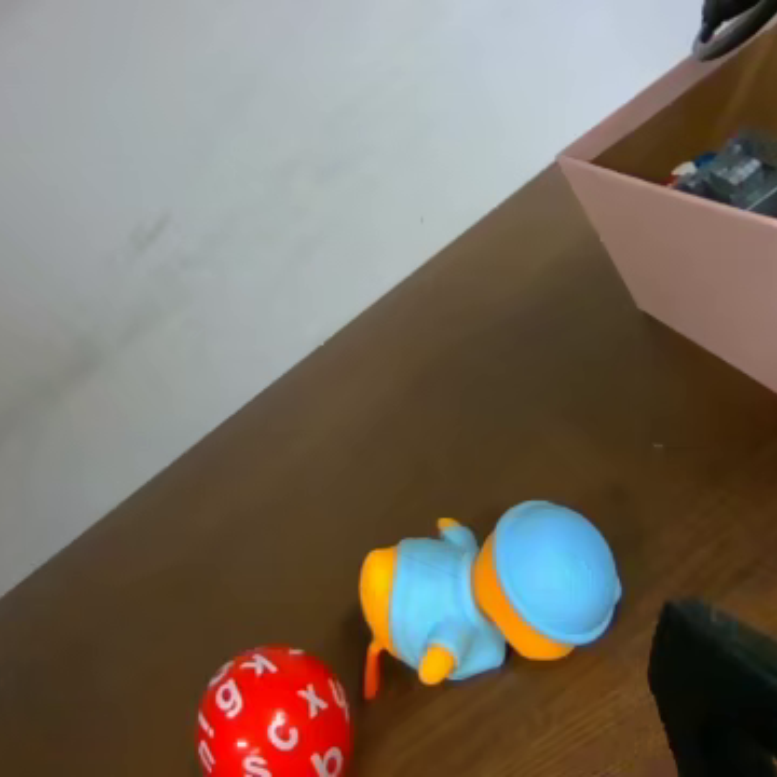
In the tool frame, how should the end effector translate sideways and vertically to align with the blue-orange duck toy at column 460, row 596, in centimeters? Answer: The in-plane displacement from the gripper axis to the blue-orange duck toy at column 460, row 596 amounts to 5.4 centimeters right and 12.3 centimeters down.
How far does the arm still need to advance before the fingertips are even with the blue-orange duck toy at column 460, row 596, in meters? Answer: The blue-orange duck toy at column 460, row 596 is 0.142 meters ahead.
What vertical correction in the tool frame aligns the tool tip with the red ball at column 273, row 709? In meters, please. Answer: The gripper's vertical error to the red ball at column 273, row 709, expressed in its own frame, is 0.153 meters down.
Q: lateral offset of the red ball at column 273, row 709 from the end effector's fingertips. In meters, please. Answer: I'd say 0.019 meters left.
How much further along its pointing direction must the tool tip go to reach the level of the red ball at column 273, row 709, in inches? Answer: Approximately 4.5 inches.
